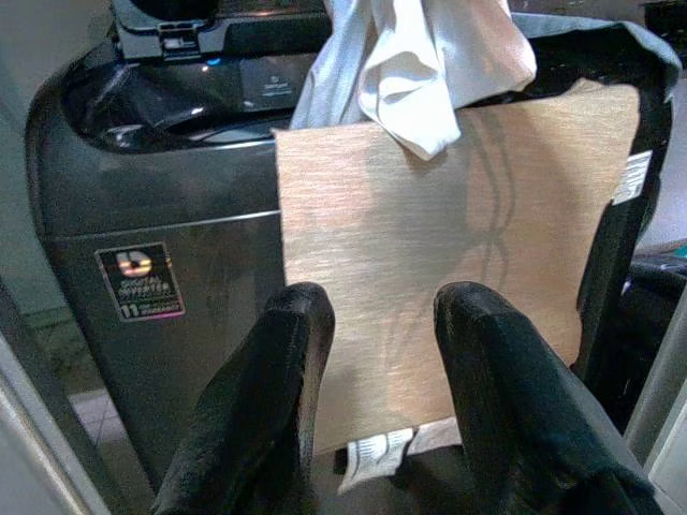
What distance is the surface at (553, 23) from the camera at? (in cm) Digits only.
47.7

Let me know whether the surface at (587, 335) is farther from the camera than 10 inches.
yes

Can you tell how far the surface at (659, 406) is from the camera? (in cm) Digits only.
55.0

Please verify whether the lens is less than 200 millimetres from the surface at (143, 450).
no

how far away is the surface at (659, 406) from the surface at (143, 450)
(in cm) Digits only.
60.4

